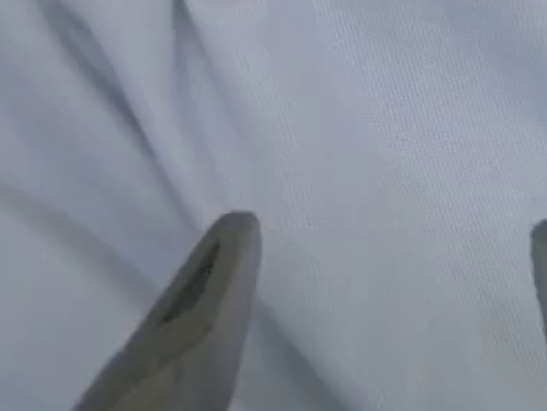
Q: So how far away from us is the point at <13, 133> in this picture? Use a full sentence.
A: The range from the camera to the point at <13, 133> is 145 millimetres.
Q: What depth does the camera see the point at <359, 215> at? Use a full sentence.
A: The distance between the lens and the point at <359, 215> is 130 millimetres.
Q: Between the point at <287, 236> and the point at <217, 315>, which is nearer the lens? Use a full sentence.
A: Between the point at <217, 315> and the point at <287, 236>, the one closer to the camera is the point at <217, 315>.
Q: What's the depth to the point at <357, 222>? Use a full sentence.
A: Seen from the camera, the point at <357, 222> lies at a depth of 130 millimetres.
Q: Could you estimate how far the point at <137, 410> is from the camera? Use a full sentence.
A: The range from the camera to the point at <137, 410> is 74 millimetres.
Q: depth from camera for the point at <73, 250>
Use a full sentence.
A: Looking through the camera, the point at <73, 250> is about 138 millimetres away.
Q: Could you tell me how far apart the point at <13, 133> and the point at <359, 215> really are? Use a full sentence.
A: distance from the point at <13, 133> to the point at <359, 215> is roughly 72 millimetres
